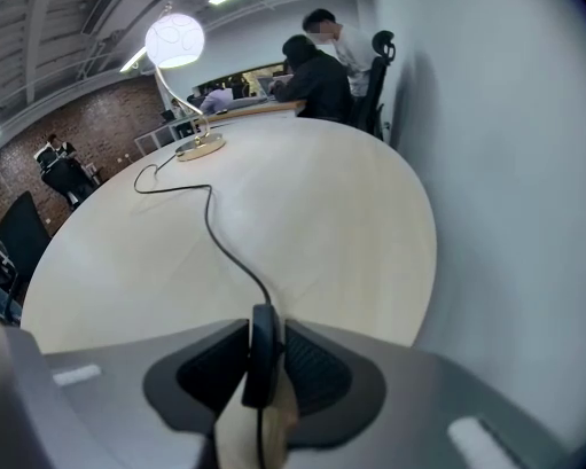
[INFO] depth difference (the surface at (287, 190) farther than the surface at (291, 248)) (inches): 2.8
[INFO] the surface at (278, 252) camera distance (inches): 6.5
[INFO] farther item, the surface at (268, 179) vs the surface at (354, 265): surface at (268, 179)
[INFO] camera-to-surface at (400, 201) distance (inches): 8.2
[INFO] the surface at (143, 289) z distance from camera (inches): 5.4
